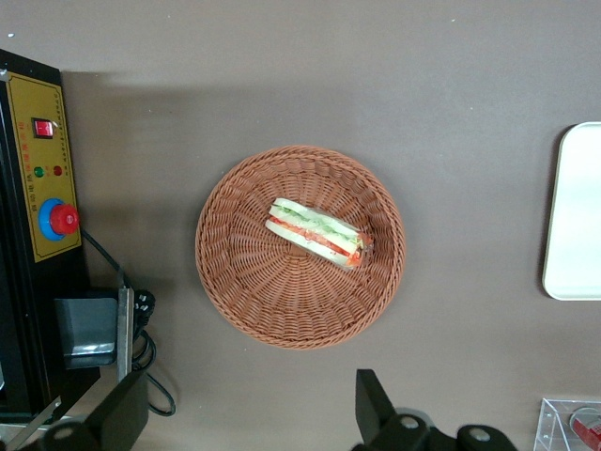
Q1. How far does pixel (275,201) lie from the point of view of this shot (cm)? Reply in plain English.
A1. Pixel (275,201) is at a depth of 52.1 cm.

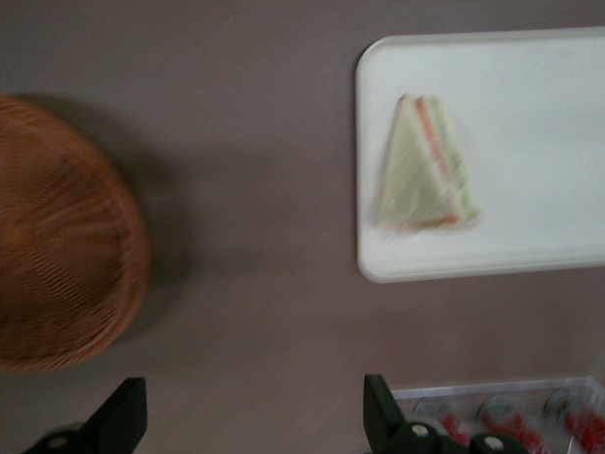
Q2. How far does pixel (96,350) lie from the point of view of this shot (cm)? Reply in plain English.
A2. Pixel (96,350) is at a depth of 41.4 cm.

